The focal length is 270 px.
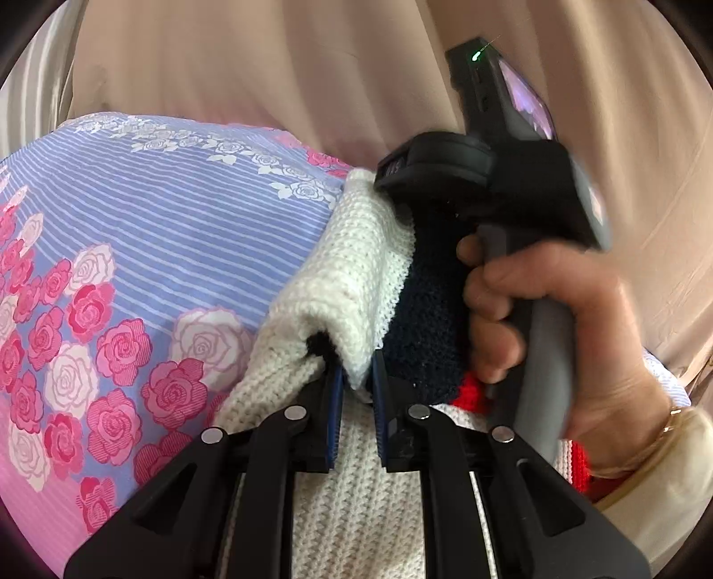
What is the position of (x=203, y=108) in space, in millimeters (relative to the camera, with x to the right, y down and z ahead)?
(-224, -276, 292)

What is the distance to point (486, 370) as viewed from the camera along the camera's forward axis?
0.120 metres

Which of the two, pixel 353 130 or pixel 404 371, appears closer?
pixel 404 371

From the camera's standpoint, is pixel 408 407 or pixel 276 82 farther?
pixel 276 82

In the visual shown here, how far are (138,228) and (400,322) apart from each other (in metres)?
0.166

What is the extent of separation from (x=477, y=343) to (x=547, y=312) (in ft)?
0.126

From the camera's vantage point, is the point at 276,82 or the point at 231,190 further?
the point at 276,82

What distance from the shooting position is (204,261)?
13.4 cm

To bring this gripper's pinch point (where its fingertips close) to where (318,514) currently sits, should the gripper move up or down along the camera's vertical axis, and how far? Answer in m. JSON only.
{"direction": "down", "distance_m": 0.055}

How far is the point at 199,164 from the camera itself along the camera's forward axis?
0.172 metres

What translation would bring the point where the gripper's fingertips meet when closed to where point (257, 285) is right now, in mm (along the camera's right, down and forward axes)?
(-51, -40, 8)

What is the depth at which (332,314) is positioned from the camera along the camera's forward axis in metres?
0.097

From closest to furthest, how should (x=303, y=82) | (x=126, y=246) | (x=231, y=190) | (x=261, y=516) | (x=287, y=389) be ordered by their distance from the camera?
(x=261, y=516)
(x=287, y=389)
(x=126, y=246)
(x=231, y=190)
(x=303, y=82)

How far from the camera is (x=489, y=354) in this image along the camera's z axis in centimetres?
11.6

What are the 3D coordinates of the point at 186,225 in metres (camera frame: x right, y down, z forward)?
(-0.102, -0.042, 0.141)

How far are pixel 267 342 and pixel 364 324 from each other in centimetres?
3.8

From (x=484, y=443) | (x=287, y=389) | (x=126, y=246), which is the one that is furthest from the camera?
(x=126, y=246)

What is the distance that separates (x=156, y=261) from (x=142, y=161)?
0.387ft

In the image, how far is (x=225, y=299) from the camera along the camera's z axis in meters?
0.128

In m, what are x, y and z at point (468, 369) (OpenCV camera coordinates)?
(0.059, 0.039, 0.129)

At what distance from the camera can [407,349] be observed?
128 millimetres

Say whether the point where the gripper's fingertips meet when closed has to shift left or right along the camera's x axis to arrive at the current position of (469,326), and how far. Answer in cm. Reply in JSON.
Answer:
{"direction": "right", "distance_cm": 5.9}

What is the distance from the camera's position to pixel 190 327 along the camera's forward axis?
11.4cm

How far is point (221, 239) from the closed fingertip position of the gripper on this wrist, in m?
0.103

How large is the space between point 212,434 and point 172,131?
10.66 inches

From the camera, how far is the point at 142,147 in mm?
165

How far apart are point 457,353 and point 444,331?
0.013 meters
